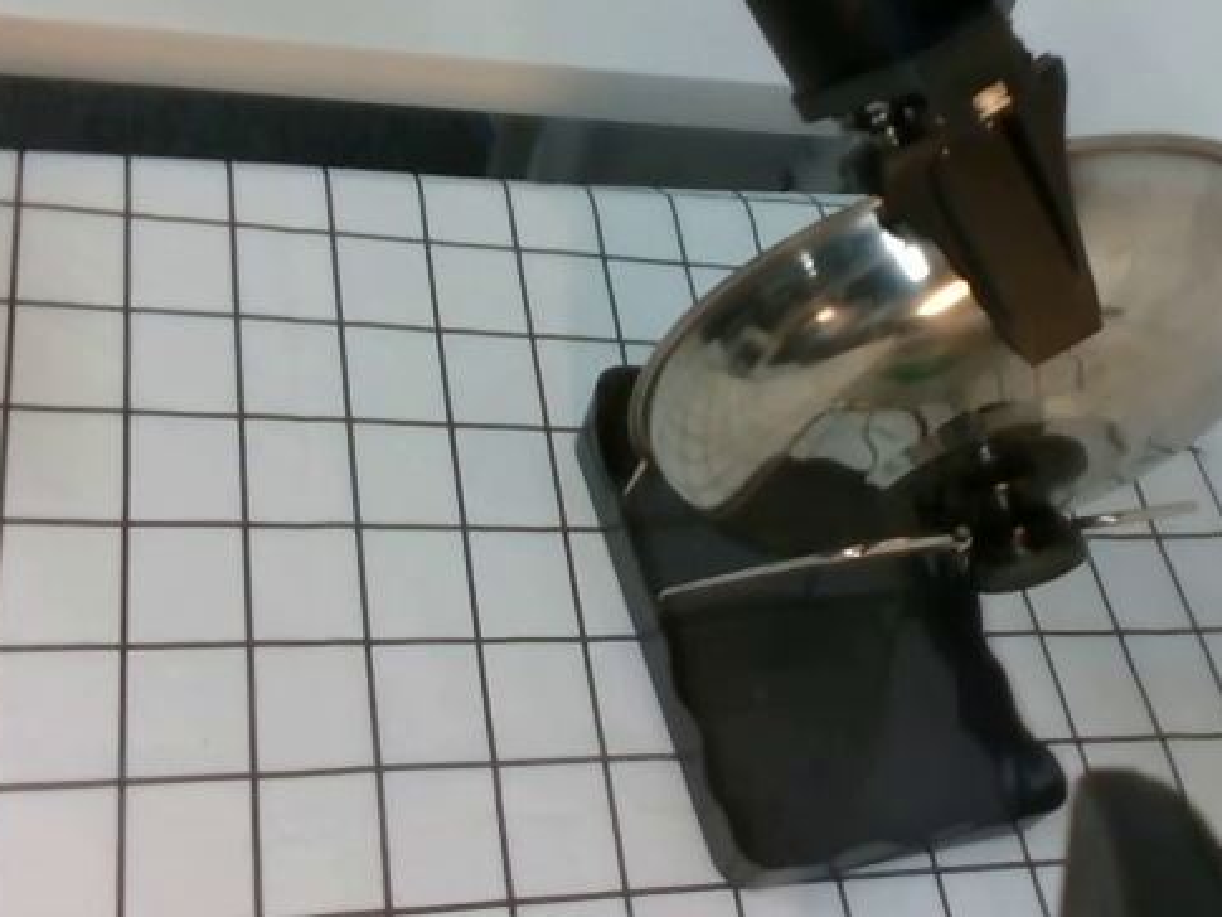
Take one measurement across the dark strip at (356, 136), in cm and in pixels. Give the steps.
True span ≈ 3.0 cm
Opposite edges: (355, 166), (359, 101)
Apparent span = sqrt((359 - 355)^2 + (166 - 101)^2) = 65 px
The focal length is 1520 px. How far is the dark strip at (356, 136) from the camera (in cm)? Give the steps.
Depth = focal length * true span / apparent span = 1520 * 3.0 / 65 = 70.2 cm
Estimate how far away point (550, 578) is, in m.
0.60
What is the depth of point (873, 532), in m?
0.49
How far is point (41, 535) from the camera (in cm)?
53.9
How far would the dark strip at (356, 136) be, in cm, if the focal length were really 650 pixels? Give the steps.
Depth = focal length * true span / apparent span = 650 * 3.0 / 65 = 30.0 cm
